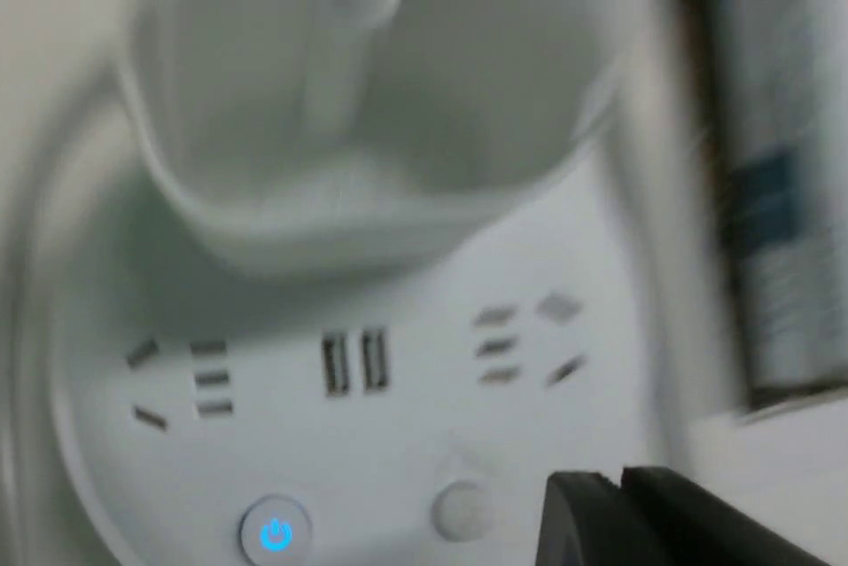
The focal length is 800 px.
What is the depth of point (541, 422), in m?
0.188
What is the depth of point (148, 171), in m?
0.186
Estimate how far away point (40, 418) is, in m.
0.214
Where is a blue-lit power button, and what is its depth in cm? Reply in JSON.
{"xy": [275, 535], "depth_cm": 18.1}
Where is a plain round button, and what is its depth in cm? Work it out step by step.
Position in the image: (461, 512)
Opposite edges: (461, 481), (461, 541)
Size in the image = 541 - 481 = 60 px
Actual size: about 1.4 cm
Distance from the camera = focal length * actual size / size in the image = 800 * 1.4 / 60 = 18.7 cm
